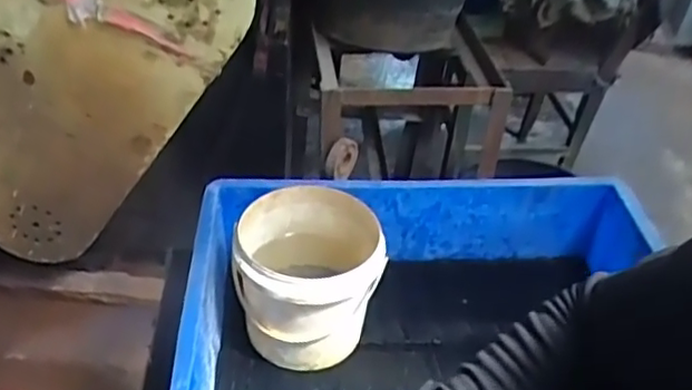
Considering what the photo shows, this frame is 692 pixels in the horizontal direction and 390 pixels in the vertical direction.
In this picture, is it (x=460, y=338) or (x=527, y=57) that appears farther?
(x=527, y=57)

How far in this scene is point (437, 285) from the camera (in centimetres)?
91.6

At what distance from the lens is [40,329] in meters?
1.66

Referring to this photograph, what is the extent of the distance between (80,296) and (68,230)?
0.26 meters

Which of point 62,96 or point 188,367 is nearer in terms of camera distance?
point 188,367

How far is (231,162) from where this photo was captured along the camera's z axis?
1.49 m

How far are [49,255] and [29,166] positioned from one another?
276 millimetres

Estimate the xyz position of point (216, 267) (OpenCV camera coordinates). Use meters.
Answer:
(-0.144, 0.081, 0.756)

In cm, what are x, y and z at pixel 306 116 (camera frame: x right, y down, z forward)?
(-11.7, -23.5, 203.8)

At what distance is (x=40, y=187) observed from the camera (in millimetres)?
1370

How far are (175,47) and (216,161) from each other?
1.087ft

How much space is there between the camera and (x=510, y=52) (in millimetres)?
2021

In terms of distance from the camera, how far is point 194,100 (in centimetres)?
126.1

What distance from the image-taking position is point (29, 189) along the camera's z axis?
4.508ft

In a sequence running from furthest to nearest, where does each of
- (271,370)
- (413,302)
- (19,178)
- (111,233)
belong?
(111,233) > (19,178) > (413,302) > (271,370)

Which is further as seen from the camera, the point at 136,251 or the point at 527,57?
the point at 527,57

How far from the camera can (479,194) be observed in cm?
86.1

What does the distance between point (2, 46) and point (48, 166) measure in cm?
25.8

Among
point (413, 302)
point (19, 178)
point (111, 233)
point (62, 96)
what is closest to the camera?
point (413, 302)

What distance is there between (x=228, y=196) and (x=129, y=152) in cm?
55.6

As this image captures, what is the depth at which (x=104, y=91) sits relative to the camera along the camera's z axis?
122.4 cm

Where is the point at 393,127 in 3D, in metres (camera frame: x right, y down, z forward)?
(0.152, -0.214, 2.167)

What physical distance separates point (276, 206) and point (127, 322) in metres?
1.05
